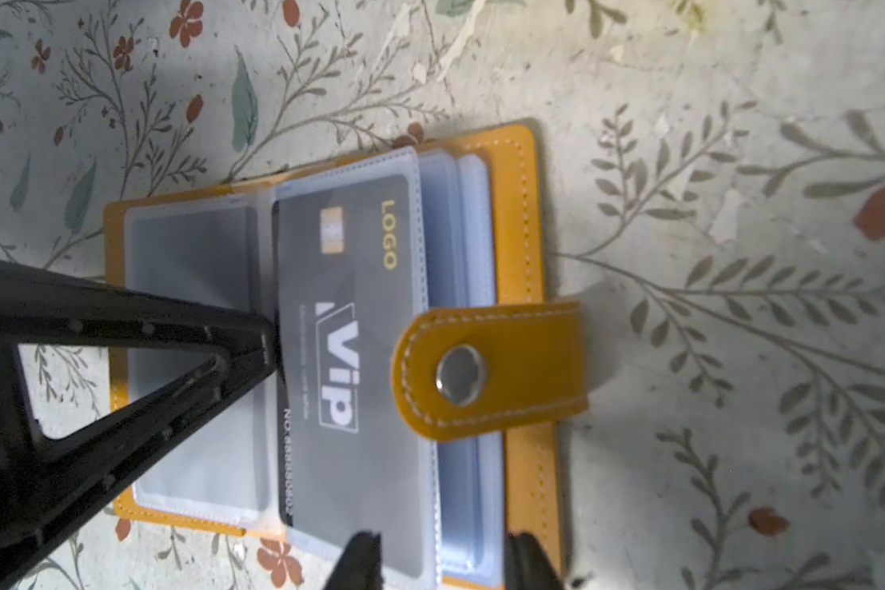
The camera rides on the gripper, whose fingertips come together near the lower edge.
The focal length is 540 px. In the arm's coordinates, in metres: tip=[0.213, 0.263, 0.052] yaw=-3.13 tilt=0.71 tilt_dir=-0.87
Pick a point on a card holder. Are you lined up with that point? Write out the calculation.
Card holder: at (511, 409)
Where the gripper would land, going straight down: (510, 497)
Gap right in the image ≈ 0.010 m
Gap up in the image ≈ 0.024 m
Image right, in the arm's axes = (cos(yaw), sin(yaw)) = (cos(-3.13), sin(-3.13)) = (-1.000, -0.012)
Image up, in the arm's axes = (-sin(yaw), cos(yaw)) = (0.012, -1.000)
Move = gap right × image right + gap up × image up = 0.010 × (-1.000, -0.012) + 0.024 × (0.012, -1.000) = (-0.010, -0.024) m
Target = tip + move = (0.213, 0.263) + (-0.010, -0.024) = (0.203, 0.239) m
Distance to move = √((-0.010)² + (-0.024)²) = 0.026 m
Lined up (within 0.02 m)? 0.026 ≥ 0.02, so no
